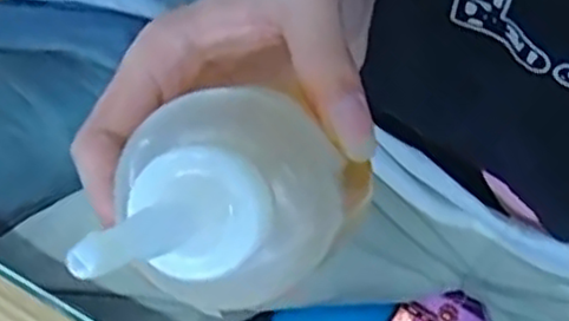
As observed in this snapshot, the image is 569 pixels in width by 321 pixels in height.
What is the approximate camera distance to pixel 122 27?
582 millimetres

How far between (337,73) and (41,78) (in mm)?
370

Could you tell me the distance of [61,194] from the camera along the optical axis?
23.46 inches

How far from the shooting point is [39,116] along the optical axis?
0.553 m

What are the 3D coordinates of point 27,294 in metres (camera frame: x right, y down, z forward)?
(-0.118, 0.063, 0.376)

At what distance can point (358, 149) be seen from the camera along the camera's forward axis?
0.235 meters

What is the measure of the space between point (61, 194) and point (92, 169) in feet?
1.207

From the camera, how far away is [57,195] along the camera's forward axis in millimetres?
593

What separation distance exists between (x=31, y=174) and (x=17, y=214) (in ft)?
0.125

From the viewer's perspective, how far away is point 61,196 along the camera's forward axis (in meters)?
0.595

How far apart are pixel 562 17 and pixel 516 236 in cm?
23.5

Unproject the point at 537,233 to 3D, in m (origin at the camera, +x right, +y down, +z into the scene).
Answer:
(0.161, 0.046, 0.489)

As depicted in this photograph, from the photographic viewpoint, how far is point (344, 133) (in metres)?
0.235

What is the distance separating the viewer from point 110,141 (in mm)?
247

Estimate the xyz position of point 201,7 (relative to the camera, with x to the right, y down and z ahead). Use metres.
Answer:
(-0.027, -0.050, 0.270)

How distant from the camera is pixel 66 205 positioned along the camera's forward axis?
58.4cm
